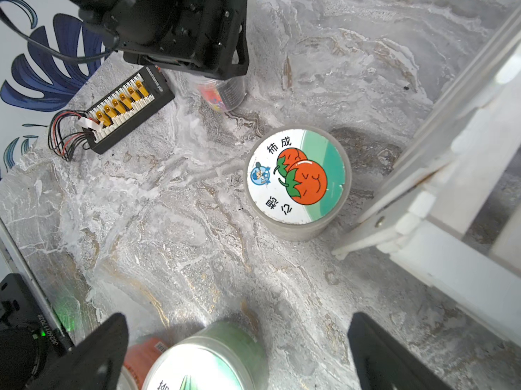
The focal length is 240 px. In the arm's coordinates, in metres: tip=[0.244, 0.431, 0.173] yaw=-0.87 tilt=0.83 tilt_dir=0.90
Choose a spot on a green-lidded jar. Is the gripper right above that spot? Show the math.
Green-lidded jar: at (203, 374)
Spot straight below the gripper: (274, 302)
Offset right in the image ≈ -0.043 m
Offset up in the image ≈ -0.038 m
Image right, in the arm's axes = (cos(yaw), sin(yaw)) = (cos(-0.87), sin(-0.87)) = (0.645, -0.764)
Image up, in the arm's axes = (-sin(yaw), cos(yaw)) = (0.764, 0.645)
Move = offset right × image right + offset up × image up = -0.043 × (0.645, -0.764) + (-0.038) × (0.764, 0.645) = (-0.057, 0.008) m
Target = tip + move = (0.244, 0.431) + (-0.057, 0.008) = (0.187, 0.439) m
Length of the move = √((-0.057)² + 0.008²) = 0.058 m
Lined up (within 0.02 m)? 0.058 ≥ 0.02, so no
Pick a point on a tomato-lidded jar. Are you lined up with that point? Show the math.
Tomato-lidded jar: at (296, 177)
Spot straight below the gripper: (274, 302)
Offset right in the image ≈ 0.028 m
Offset up in the image ≈ 0.092 m
Image right, in the arm's axes = (cos(yaw), sin(yaw)) = (cos(-0.87), sin(-0.87)) = (0.645, -0.764)
Image up, in the arm's axes = (-sin(yaw), cos(yaw)) = (0.764, 0.645)
Move = offset right × image right + offset up × image up = 0.028 × (0.645, -0.764) + 0.092 × (0.764, 0.645) = (0.088, 0.038) m
Target = tip + move = (0.244, 0.431) + (0.088, 0.038) = (0.332, 0.469) m
Length of the move = √(0.088² + 0.038²) = 0.096 m
Lined up (within 0.02 m)? 0.096 ≥ 0.02, so no
